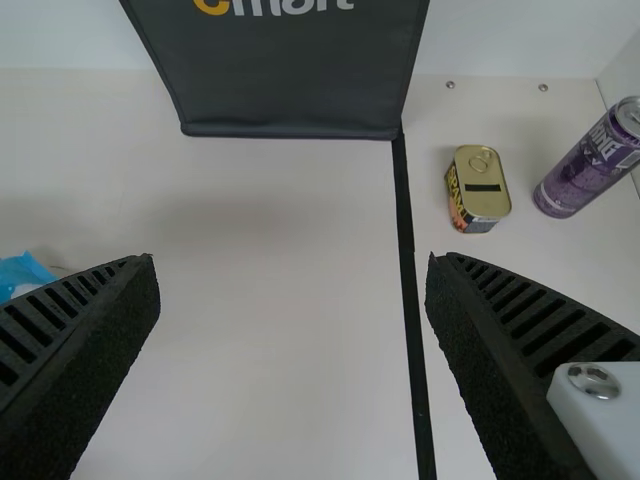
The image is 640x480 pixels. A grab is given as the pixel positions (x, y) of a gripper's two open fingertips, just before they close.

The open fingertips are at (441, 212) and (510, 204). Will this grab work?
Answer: Yes

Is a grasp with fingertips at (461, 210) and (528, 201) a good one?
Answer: No

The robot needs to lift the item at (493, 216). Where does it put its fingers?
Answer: [[441, 202], [508, 217]]

